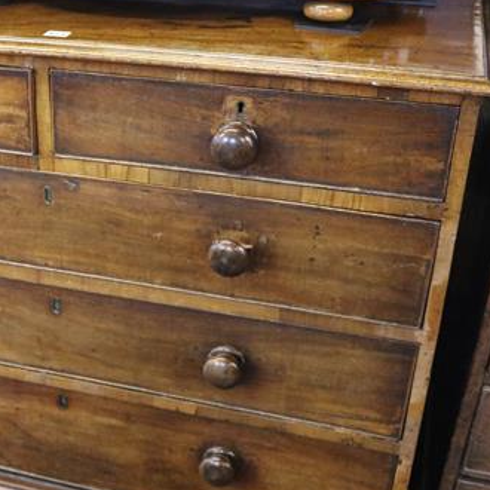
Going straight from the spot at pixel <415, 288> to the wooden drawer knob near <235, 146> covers 0.30m.
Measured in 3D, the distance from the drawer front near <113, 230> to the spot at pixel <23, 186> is 0.14m.
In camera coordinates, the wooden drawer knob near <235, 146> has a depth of 1.77m.
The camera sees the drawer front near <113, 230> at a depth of 1.94m.
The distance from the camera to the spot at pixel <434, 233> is 1.79m.
